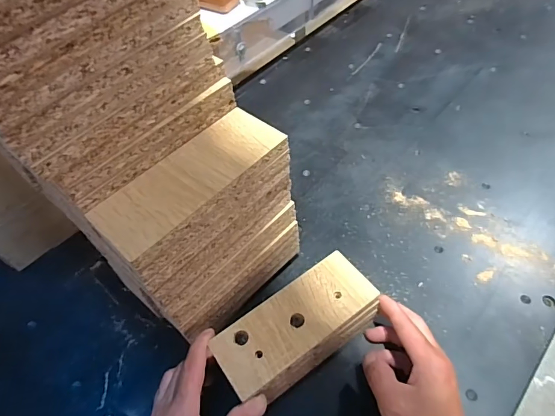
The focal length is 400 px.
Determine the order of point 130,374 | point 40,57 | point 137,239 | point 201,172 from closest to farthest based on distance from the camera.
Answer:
point 40,57
point 137,239
point 201,172
point 130,374

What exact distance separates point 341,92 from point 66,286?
0.518 m

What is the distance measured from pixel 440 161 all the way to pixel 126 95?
1.482ft

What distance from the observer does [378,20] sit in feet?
2.749

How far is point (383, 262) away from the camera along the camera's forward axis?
484 mm

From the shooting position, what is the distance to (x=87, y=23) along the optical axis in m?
0.241

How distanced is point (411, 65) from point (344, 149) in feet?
0.831

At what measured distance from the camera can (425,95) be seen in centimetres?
67.3

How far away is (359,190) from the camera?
558mm

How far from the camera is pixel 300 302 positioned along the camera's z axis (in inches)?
15.64

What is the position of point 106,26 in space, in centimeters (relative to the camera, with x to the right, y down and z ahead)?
(-10.8, -11.6, 25.3)

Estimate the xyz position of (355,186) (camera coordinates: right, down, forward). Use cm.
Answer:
(11.0, -3.1, 56.4)

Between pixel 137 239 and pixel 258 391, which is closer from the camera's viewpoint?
pixel 137 239

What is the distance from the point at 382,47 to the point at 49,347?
73.3 cm

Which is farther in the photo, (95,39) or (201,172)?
(201,172)

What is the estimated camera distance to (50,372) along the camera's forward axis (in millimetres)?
439

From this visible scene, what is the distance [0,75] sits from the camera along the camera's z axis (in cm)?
21.7

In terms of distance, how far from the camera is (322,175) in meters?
0.580

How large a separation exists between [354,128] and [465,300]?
30.8 centimetres

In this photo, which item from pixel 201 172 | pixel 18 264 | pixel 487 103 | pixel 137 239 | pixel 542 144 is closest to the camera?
pixel 137 239

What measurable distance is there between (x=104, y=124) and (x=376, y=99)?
0.501m

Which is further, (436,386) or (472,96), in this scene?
(472,96)

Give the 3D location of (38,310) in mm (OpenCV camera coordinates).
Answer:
(-290, 125, 484)
